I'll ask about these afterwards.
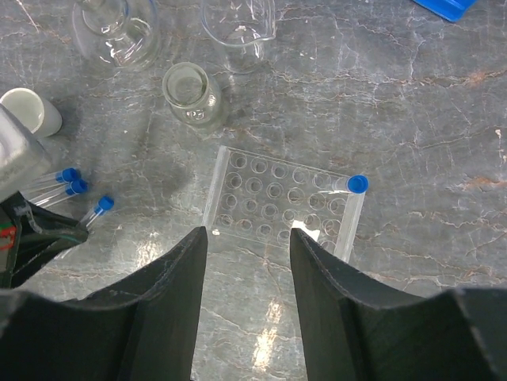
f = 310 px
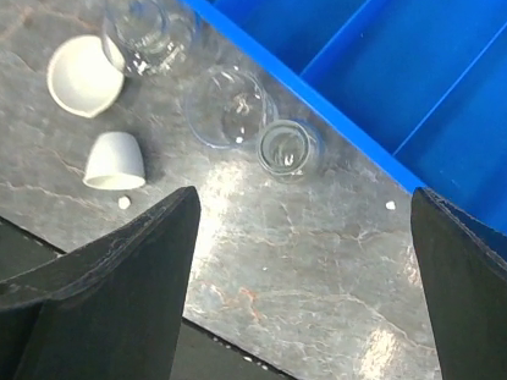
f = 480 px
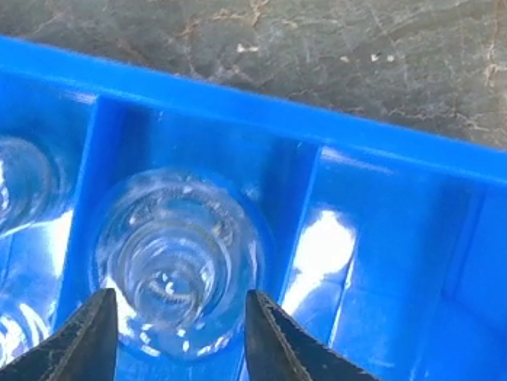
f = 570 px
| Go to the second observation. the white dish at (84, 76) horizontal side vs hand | left |
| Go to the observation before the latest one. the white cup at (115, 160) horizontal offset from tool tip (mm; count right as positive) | -144 |
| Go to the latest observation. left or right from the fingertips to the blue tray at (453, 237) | right |
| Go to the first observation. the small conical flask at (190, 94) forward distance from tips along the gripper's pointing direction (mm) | 125 |
